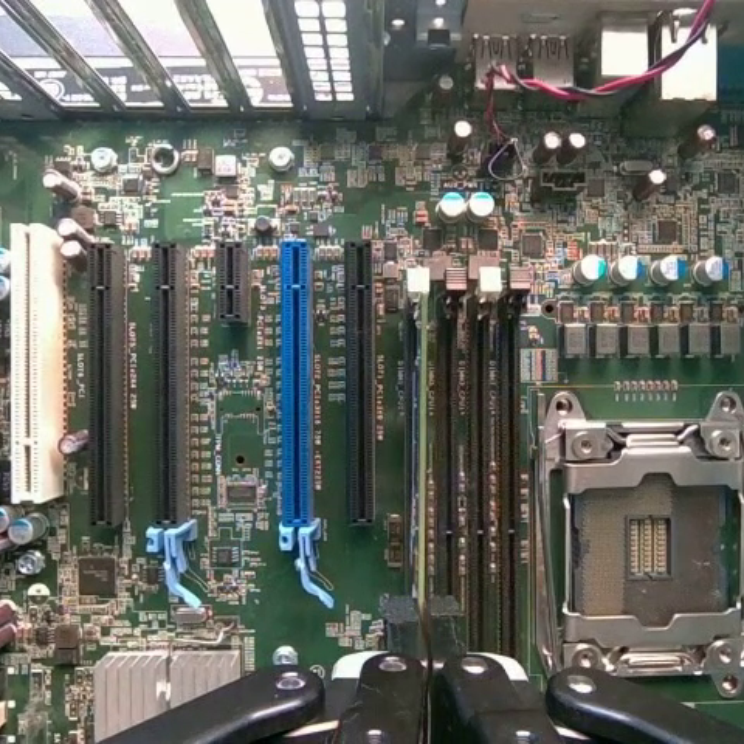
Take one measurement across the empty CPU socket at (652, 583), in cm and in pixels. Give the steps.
Real size ≈ 8.4 cm
Edges: (645, 421), (656, 675)
Size in pixels = √((656 - 645)² + (675 - 421)²) = 254 px
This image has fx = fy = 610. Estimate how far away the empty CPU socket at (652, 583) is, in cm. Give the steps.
Distance = focal length × real size / size in pixels = 610 × 8.4 / 254 = 20.2 cm
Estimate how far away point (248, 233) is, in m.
0.202
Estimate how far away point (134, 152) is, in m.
0.202
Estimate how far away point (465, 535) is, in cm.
20.1
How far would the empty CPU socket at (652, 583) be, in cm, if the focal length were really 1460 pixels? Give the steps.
Distance = focal length × real size / size in pixels = 1460 × 8.4 / 254 = 48.3 cm
